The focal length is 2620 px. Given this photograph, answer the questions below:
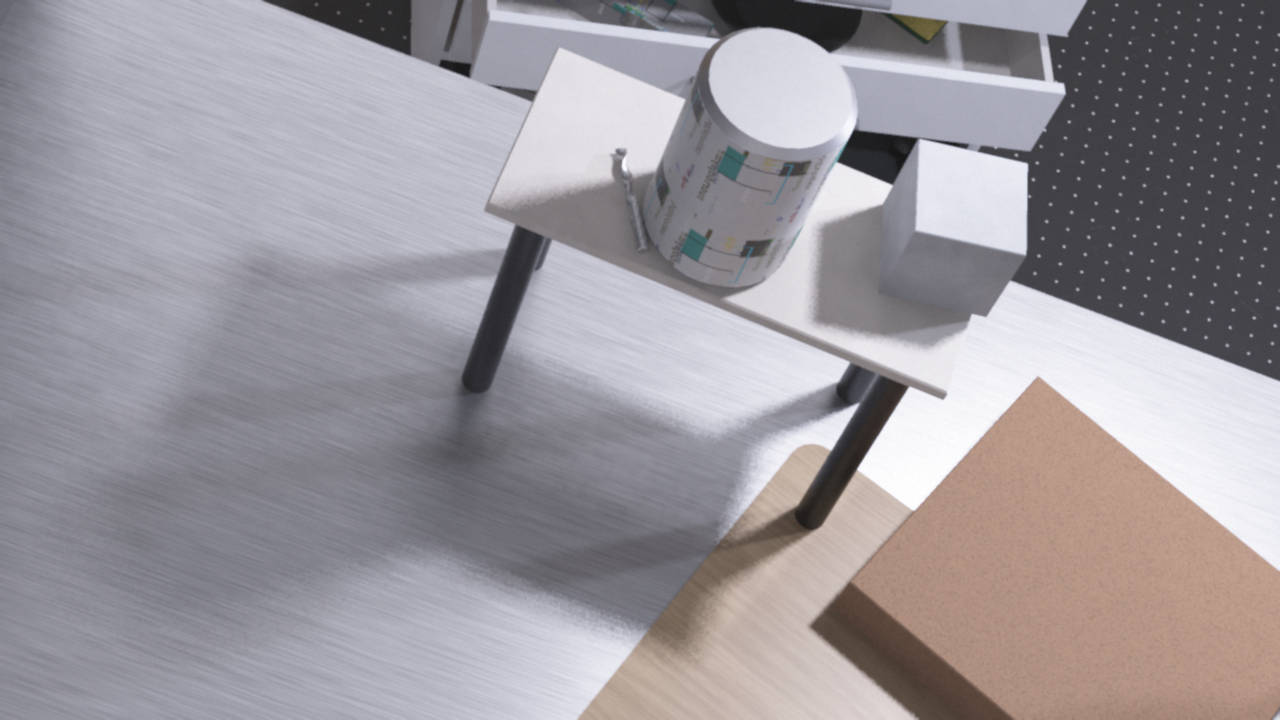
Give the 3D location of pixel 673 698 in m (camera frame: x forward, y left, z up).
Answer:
(1.298, -0.017, -0.168)

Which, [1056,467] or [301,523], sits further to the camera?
[1056,467]

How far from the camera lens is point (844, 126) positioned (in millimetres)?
1162

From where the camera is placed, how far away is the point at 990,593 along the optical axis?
1.339 meters

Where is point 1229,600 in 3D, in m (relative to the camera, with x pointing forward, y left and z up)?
(1.373, -0.309, -0.126)

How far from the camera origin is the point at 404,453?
1335 mm

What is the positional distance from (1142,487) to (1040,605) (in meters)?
0.101

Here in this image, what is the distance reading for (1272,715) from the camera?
4.402ft

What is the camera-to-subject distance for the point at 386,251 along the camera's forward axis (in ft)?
4.586

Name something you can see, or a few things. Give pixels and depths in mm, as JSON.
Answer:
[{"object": "can", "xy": [748, 156], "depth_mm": 1150}]

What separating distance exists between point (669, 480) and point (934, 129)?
1.160m

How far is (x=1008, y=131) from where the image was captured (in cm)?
246.7

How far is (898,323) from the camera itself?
1251 mm

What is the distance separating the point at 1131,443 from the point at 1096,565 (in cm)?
11.0

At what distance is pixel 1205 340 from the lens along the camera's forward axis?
8.939 feet

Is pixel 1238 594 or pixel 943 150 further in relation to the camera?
pixel 1238 594

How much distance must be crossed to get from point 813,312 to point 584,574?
189 millimetres

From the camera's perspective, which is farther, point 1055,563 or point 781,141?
point 1055,563
